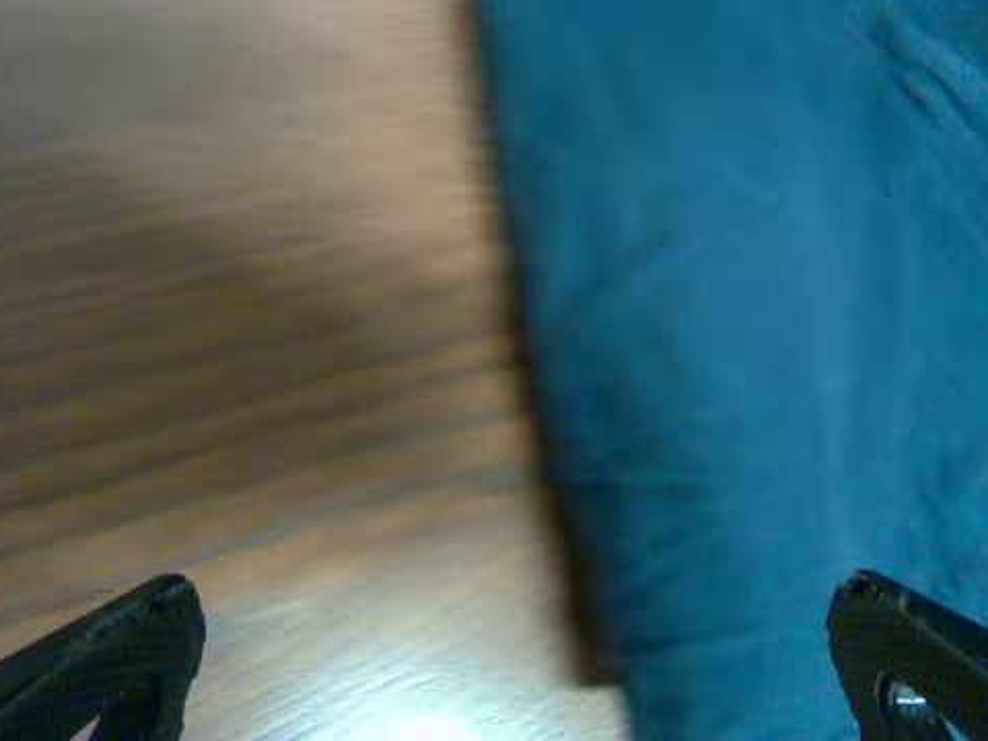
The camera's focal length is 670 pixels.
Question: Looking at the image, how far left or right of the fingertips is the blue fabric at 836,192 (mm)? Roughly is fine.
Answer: right by 120

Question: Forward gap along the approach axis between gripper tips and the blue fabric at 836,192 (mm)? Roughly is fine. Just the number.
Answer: 186

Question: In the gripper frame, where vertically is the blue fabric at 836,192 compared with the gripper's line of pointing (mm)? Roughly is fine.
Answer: up by 22

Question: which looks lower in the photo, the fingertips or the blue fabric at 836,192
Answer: the fingertips

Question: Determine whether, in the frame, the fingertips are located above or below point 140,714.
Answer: above

